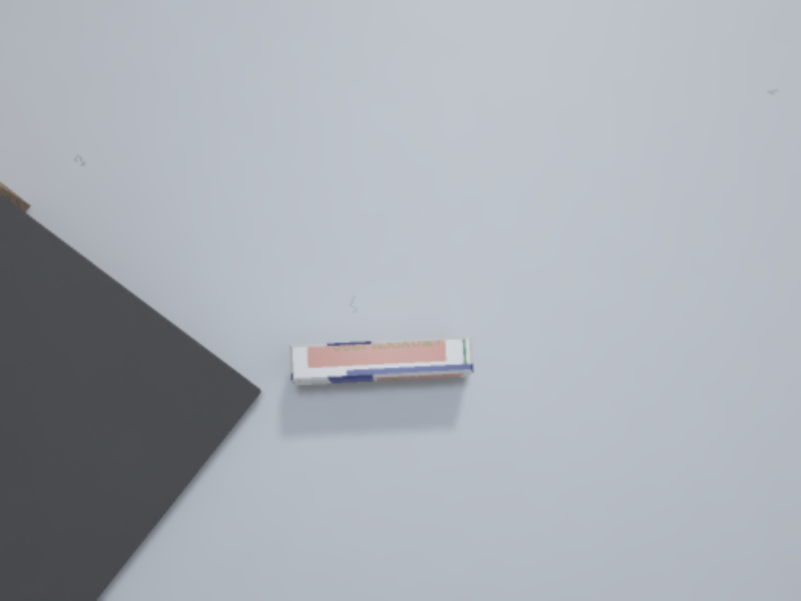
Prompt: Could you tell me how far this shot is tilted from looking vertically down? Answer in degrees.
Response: 8

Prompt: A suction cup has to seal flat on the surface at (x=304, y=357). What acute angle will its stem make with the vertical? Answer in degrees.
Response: 0

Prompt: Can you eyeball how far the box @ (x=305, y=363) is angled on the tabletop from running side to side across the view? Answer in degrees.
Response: 3

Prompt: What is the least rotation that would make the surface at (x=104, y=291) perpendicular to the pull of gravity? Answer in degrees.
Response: 25

